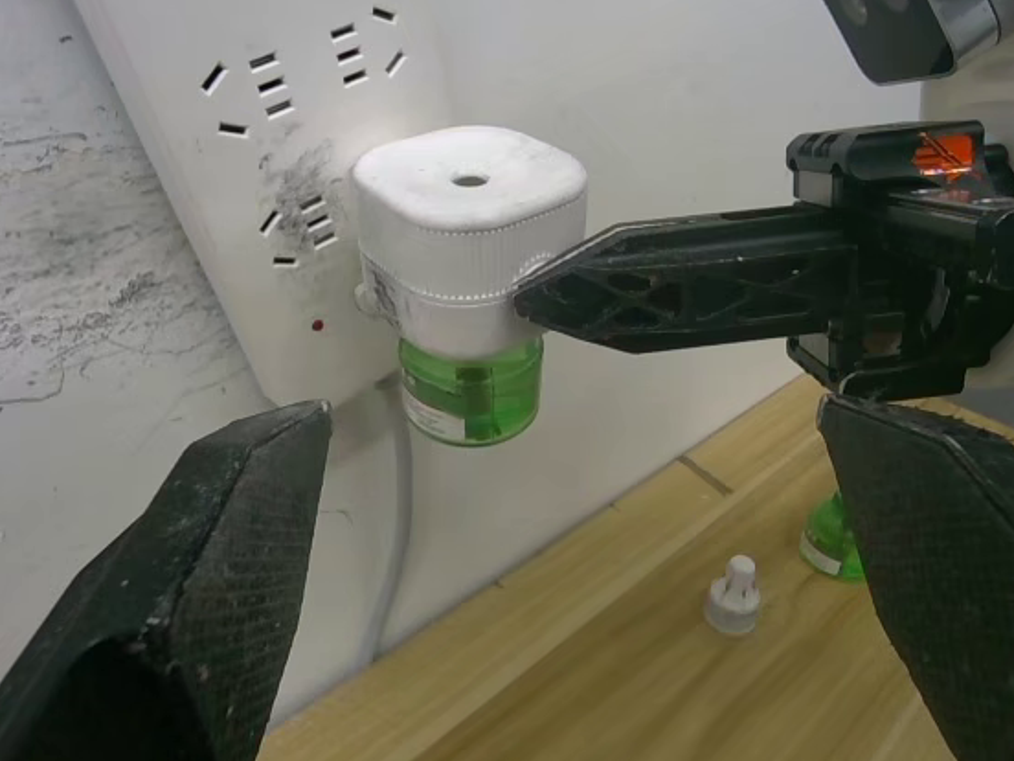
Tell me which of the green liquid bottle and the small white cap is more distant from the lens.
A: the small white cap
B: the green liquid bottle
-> A
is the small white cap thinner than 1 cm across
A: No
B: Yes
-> A
